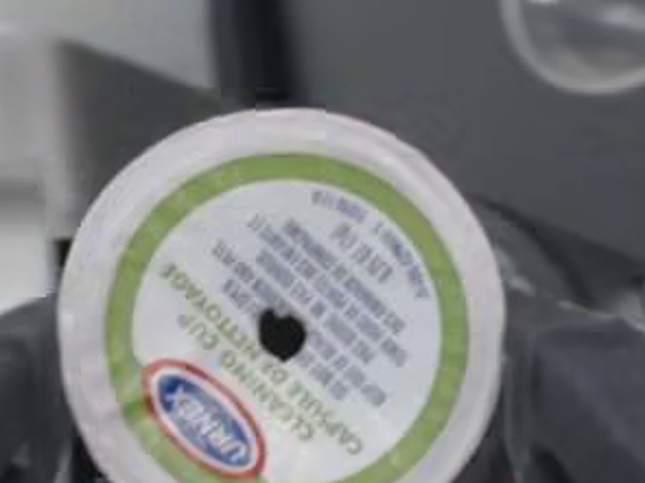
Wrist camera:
### Out of the surface at (418,38) and the surface at (287,213), which is closer in? Use a full sentence.
Depth-wise, of the surface at (418,38) and the surface at (287,213), the nearer is the surface at (287,213).

### Give me the depth of the surface at (186,33). Use a full sentence.
The surface at (186,33) appears at a camera distance of 0.713 metres.

### What is the true 3D distance from the surface at (101,160) to the surface at (486,344)? Use a full sentence.
The segment joining the surface at (101,160) and the surface at (486,344) has a length of 0.209 metres.

### Does the surface at (477,140) lie beyond 1 metre of the camera?
No.

### What's the z-distance of the surface at (486,344) from the camera? Use a full sentence.
The camera is separated from the surface at (486,344) by 0.122 metres.

### Straight-line distance, the surface at (145,101) to the surface at (287,213)? Use a full sentence.
The surface at (287,213) lies at a distance from the surface at (145,101) of about 0.223 metres.

### Depth of the surface at (145,101) from the viewer? Use a full sentence.
The z-distance from the camera to the surface at (145,101) is 0.339 metres.

